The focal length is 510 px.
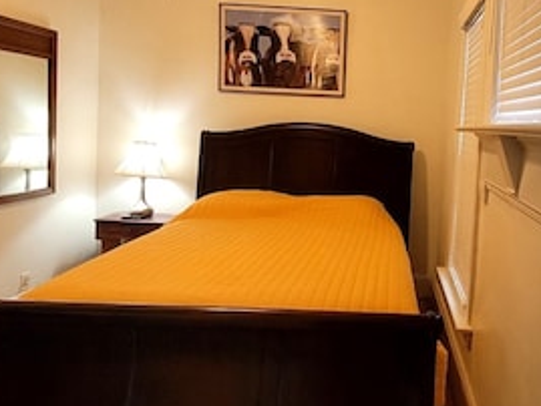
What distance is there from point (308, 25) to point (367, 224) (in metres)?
1.53

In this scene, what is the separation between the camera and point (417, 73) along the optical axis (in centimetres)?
341

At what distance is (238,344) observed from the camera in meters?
1.40

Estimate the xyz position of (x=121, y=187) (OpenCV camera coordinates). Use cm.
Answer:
(-93, -12, 392)

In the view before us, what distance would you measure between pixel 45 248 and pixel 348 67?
2144mm

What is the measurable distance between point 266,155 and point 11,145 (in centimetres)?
135

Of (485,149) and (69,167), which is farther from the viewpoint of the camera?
(69,167)

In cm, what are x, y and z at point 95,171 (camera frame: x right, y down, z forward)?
(-109, -23, 392)

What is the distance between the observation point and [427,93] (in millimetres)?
3411

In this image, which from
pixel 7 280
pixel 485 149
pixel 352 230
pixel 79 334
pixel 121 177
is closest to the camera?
pixel 79 334

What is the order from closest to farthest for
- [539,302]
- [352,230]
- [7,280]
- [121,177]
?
[539,302]
[352,230]
[7,280]
[121,177]

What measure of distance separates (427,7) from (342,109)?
3.05ft

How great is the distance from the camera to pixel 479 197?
2.01 m

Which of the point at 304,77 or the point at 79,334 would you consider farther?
the point at 304,77

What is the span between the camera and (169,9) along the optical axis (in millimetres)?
3711

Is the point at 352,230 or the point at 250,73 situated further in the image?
the point at 250,73

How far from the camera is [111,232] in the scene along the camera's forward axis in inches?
138

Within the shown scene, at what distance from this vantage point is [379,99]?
3.49 m

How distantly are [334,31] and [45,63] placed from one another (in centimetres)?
170

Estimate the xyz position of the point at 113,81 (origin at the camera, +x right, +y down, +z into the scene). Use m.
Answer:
(-0.98, -0.83, 3.84)

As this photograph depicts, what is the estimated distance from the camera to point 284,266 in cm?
200

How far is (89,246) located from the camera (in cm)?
390

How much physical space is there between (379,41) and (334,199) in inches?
46.5
